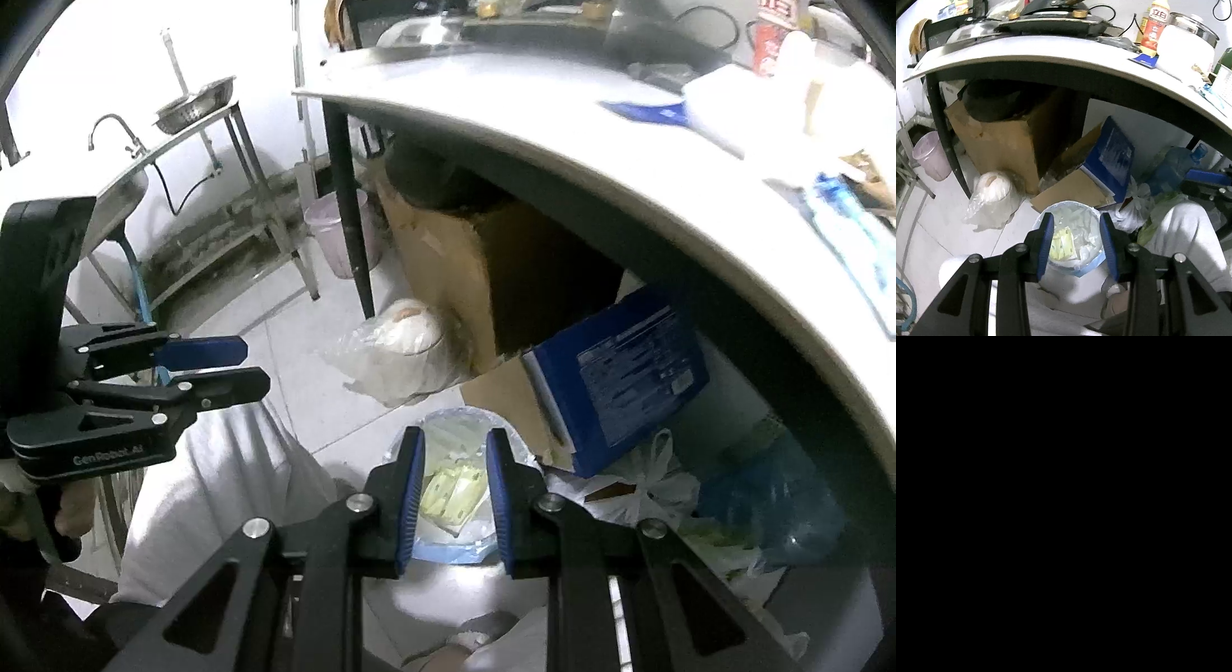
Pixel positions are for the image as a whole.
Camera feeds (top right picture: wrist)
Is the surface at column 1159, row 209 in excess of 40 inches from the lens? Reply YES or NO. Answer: NO
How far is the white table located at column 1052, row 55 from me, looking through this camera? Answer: 6.5 inches, roughly.
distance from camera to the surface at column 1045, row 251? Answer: Approximately 3.3 inches.
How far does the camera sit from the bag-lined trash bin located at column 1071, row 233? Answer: It's about 23.9 inches away.
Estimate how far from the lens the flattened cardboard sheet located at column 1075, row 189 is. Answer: The camera is 18.9 inches from the flattened cardboard sheet located at column 1075, row 189.
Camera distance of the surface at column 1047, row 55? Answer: About 6.5 inches from the camera.
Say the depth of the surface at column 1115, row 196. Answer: Close to 17.8 inches.
